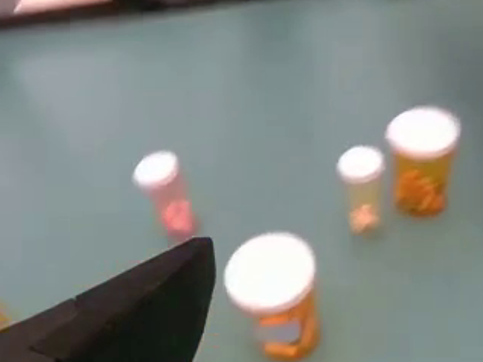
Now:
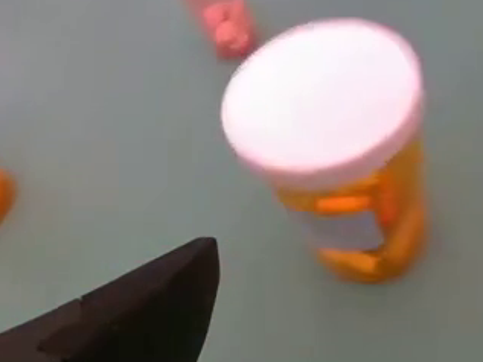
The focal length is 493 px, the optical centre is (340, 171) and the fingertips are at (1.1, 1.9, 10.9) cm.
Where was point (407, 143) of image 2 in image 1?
[312, 289]
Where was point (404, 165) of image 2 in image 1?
[310, 298]
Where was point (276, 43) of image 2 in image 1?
[245, 247]
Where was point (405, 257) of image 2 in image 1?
[309, 346]
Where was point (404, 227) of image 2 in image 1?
[307, 329]
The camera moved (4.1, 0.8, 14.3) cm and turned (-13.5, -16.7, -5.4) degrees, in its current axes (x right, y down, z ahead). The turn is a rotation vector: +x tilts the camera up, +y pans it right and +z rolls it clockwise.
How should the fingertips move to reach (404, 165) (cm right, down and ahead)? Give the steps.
Same point in image 1: (310, 298)
Lens distortion: small
Corrected for the turn = (310, 298) rotated by (13.5, 16.7, 5.4) degrees = (448, 183)
Disparity in x = 448 - 404 = 44 px
Pixels from centre = 448 - 340 = 108 px
Depth = (focal length * move right - pixels from centre * move ahead) / disparity = (493 * 4.1 - 108 * 14.3) / 44 = (2021.3 - 1544.4) / 44 = 476.9 / 44 = 10.8 cm
Right of the camera = (x - centre x) * depth / focal length = (404 - 340) * 10.8 / 493 = 1.4 cm
Down from the camera = (y - centre y) * depth / focal length = (165 - 171) * 10.8 / 493 = -0.1 cm
Offset = (right, down, depth) - fingertips = (1.4, -0.1, 10.8) - (1.1, 1.9, 10.9) = (0.3, -2.0, -0.1) cm
Between the fingers? no
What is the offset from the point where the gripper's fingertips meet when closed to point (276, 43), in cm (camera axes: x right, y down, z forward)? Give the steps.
Same point in image 1: (245, 247)
Lens distortion: small
Corrected for the turn = (245, 247) rotated by (13.5, 16.7, 5.4) degrees = (390, 127)
Disparity in x = 390 - 276 = 114 px
Pixels from centre = 390 - 340 = 50 px
Depth = (focal length * move right - pixels from centre * move ahead) / disparity = (493 * 4.1 - 50 * 14.3) / 114 = (2021.3 - 715) / 114 = 1306.3 / 114 = 11.5 cm
Right of the camera = (x - centre x) * depth / focal length = (276 - 340) * 11.5 / 493 = -1.5 cm
Down from the camera = (y - centre y) * depth / focal length = (43 - 171) * 11.5 / 493 = -3.0 cm
Offset = (right, down, depth) - fingertips = (-1.5, -3.0, 11.5) - (1.1, 1.9, 10.9) = (-2.6, -4.9, 0.6) cm
Between the fingers? no
